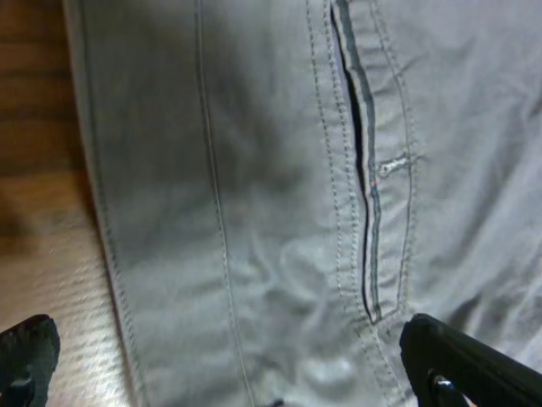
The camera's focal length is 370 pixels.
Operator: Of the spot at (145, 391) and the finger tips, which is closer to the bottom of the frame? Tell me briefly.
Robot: The spot at (145, 391) is closer to the bottom edge than the finger tips.
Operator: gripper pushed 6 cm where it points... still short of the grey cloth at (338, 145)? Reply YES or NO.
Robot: YES
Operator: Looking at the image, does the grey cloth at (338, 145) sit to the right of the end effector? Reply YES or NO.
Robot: YES
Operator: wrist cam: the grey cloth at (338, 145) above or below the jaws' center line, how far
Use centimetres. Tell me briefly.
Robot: 2.8 cm up.
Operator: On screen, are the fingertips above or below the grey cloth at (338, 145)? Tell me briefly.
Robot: In the photo, the fingertips are below the grey cloth at (338, 145).
